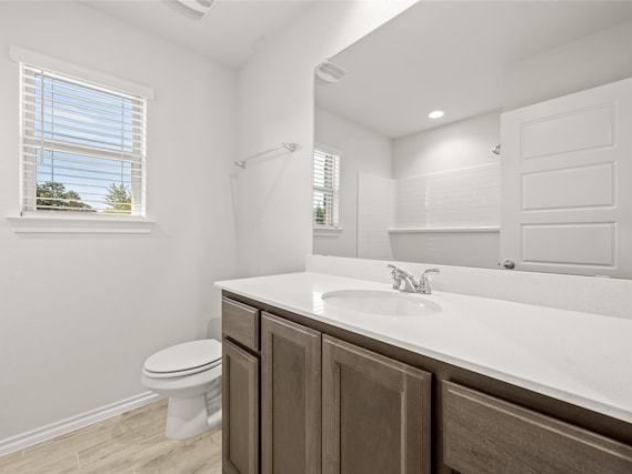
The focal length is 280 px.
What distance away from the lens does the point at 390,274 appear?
4.42ft

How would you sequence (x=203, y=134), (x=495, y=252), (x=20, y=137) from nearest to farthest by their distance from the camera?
(x=495, y=252)
(x=20, y=137)
(x=203, y=134)

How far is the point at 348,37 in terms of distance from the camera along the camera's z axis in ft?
5.04

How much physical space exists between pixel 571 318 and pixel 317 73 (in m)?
1.66

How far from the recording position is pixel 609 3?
83cm

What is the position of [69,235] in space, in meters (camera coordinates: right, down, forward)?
(-1.50, -0.01, 1.67)

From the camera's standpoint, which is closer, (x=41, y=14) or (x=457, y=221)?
(x=457, y=221)

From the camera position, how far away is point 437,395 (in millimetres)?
620

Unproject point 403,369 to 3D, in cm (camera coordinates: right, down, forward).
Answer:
(20, 31, 66)

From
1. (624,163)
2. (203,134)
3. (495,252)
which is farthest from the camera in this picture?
(203,134)

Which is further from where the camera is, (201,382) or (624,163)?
(201,382)

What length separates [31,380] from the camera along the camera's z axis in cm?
157

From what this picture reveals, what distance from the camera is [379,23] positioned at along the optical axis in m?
1.38

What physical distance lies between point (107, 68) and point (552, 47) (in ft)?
7.69

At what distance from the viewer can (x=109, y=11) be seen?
5.82 ft

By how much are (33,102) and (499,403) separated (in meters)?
2.46

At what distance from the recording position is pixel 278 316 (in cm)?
102

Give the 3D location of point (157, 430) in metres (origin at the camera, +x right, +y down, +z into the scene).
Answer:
(-0.96, 1.17, 1.68)

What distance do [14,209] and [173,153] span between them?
94cm

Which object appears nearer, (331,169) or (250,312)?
(250,312)

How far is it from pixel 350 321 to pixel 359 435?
0.98 ft

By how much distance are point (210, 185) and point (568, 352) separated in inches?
89.6

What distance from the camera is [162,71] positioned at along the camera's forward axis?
2.03 metres
